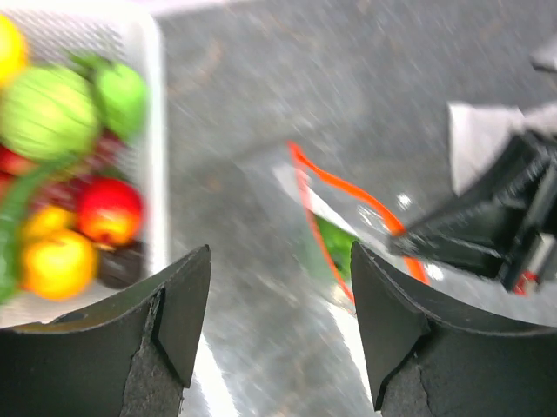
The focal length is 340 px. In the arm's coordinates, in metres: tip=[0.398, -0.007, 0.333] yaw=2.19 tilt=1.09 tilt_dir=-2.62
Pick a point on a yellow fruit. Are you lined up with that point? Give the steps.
Yellow fruit: pixel (61, 261)
Where the gripper would land if lowered vertically: (238, 270)
Error right in the picture ~ -0.180 m
Error up in the picture ~ 0.006 m
Picture right, in the arm's axes = (cos(yaw), sin(yaw)) = (cos(2.19), sin(2.19)) = (-0.580, 0.814)
Picture up, in the arm's axes = (-sin(yaw), cos(yaw)) = (-0.814, -0.580)
Move = error right * picture right + error up * picture up = -0.180 * (-0.580, 0.814) + 0.006 * (-0.814, -0.580) = (0.100, -0.150) m
Target = tip + move = (0.398, -0.007) + (0.100, -0.150) = (0.498, -0.157) m
Length of the move = sqrt(0.100**2 + (-0.150)**2) = 0.180 m
Lined up (within 0.02 m)? 0.180 >= 0.02, so no
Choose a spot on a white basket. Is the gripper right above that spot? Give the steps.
White basket: pixel (115, 28)
Where the gripper would land if lowered vertically: (238, 270)
Error right in the picture ~ -0.154 m
Error up in the picture ~ 0.274 m
Picture right, in the arm's axes = (cos(yaw), sin(yaw)) = (cos(2.19), sin(2.19)) = (-0.580, 0.814)
Picture up, in the arm's axes = (-sin(yaw), cos(yaw)) = (-0.814, -0.580)
Move = error right * picture right + error up * picture up = -0.154 * (-0.580, 0.814) + 0.274 * (-0.814, -0.580) = (-0.134, -0.284) m
Target = tip + move = (0.398, -0.007) + (-0.134, -0.284) = (0.264, -0.291) m
Length of the move = sqrt((-0.134)**2 + (-0.284)**2) = 0.314 m
Lined up (within 0.02 m)? 0.314 >= 0.02, so no
